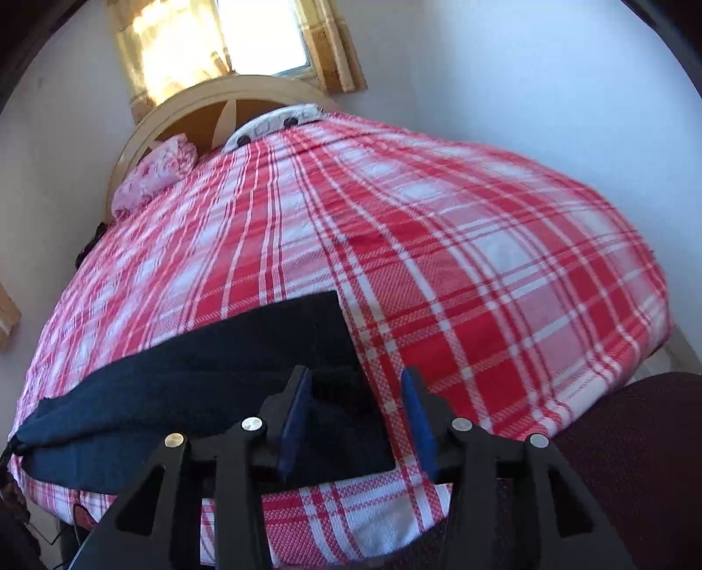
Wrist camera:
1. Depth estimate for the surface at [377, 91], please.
60.7 inches.
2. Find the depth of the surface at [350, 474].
5.1 inches.
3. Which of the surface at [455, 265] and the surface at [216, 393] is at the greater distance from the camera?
The surface at [455, 265].
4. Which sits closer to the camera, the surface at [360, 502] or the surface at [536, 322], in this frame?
The surface at [360, 502].
